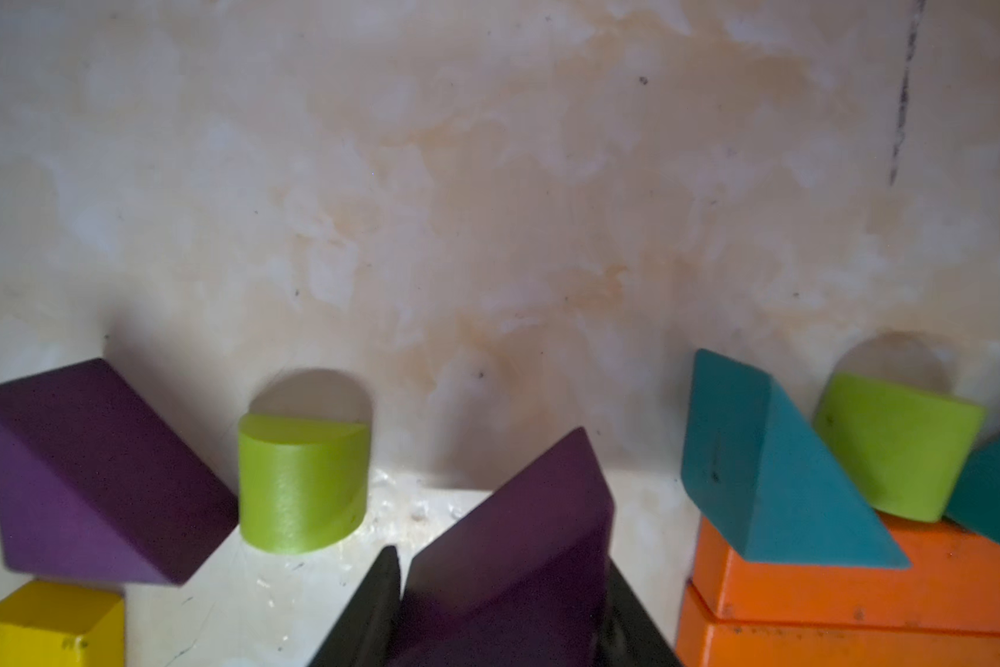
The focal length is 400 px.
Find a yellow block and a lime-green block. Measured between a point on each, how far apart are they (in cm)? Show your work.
Yellow block: pixel (51, 635), depth ≈ 11.5 cm
Lime-green block: pixel (302, 458), depth ≈ 10.3 cm
Difference in the image plane ≈ 9.4 cm
Depth difference = 11.5 - 10.3 = 1.2 cm
Total distance = sqrt(difference in the image plane^2 + depth difference^2) = sqrt(9.4^2 + 1.2^2) = 9.5 cm
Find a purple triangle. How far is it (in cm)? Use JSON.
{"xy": [505, 585], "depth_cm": 7.5}
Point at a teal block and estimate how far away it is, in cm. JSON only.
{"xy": [767, 482], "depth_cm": 9.2}
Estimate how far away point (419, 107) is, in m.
0.105
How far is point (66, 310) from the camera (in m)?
0.111
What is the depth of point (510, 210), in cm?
10.9
